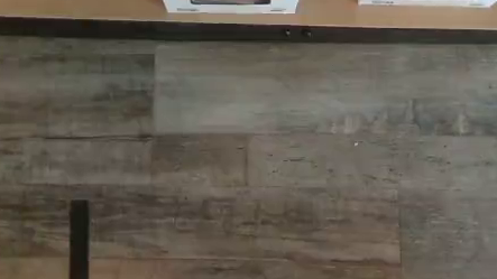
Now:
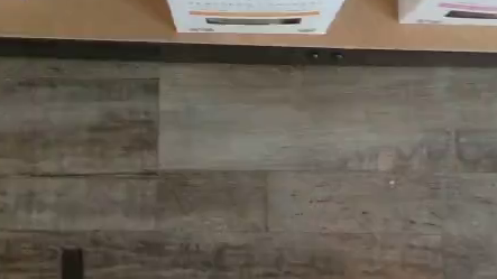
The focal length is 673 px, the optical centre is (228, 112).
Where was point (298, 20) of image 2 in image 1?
[268, 1]
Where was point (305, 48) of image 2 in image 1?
[277, 26]
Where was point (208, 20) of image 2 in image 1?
[192, 1]
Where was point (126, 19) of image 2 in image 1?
[124, 1]
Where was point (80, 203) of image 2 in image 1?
[86, 161]
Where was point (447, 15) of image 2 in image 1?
out of view
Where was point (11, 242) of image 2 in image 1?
[27, 194]
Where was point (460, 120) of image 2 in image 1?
[416, 90]
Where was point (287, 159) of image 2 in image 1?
[265, 124]
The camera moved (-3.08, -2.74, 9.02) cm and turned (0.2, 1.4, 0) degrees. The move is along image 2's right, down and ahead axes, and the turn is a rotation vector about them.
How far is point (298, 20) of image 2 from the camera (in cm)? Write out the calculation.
Same point in image 1: (268, 1)
Lens distortion: small
Without the rotation = (268, 1) rotated by (-0.2, -1.4, 0) degrees = (252, 4)
Disparity in x = 252 - 298 = -46 px
Pixels from centre = 252 - 228 = 24 px
Depth = (focal length * move right - pixels from centre * move ahead) / disparity = (673 * (-3.08) - 24 * 9.02) / (-46) = (-2072.84 - 216.48) / (-46) = -2289.32 / (-46) = 49.8 cm
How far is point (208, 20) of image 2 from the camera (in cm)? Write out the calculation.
Same point in image 1: (192, 1)
Lens distortion: small
Without the rotation = (192, 1) rotated by (-0.2, -1.4, 0) degrees = (176, 3)
Disparity in x = 176 - 208 = -32 px
Pixels from centre = 176 - 228 = -52 px
Depth = (focal length * move right - pixels from centre * move ahead) / disparity = (673 * (-3.08) - (-52) * 9.02) / (-32) = (-2072.84 - (-469.04)) / (-32) = -1603.8 / (-32) = 50.1 cm
